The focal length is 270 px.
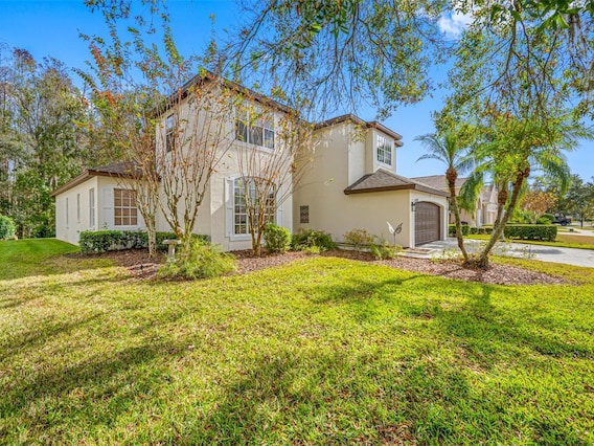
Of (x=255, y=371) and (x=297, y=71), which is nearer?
(x=255, y=371)

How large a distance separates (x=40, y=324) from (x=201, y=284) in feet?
9.20

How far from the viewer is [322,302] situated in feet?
17.1

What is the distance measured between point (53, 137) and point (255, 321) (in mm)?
28394

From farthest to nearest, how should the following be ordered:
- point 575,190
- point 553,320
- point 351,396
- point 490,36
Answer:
1. point 575,190
2. point 490,36
3. point 553,320
4. point 351,396

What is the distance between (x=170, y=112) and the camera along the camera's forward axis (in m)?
8.72

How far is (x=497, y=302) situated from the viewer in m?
5.33

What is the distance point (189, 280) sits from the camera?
694 cm

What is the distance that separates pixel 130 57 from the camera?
7.64 meters

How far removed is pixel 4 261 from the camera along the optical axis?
9.36m

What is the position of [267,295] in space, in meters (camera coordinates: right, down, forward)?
(-0.62, 1.51, 5.63)

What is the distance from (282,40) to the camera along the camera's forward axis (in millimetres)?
4550

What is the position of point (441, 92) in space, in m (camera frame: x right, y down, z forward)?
(3.44, -3.09, 6.36)

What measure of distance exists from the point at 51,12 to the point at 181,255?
5.50m

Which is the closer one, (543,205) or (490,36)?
(490,36)

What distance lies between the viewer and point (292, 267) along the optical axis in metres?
8.31

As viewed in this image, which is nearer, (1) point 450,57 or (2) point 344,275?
(1) point 450,57

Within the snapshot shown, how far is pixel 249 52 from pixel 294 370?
15.3 feet

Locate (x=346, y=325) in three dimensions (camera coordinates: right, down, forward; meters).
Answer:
(0.77, 1.58, 4.17)

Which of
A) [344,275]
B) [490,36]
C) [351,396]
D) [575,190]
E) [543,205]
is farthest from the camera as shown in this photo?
[575,190]

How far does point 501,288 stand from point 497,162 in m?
3.31

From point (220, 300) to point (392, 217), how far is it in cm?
1028

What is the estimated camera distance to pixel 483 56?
17.9 feet
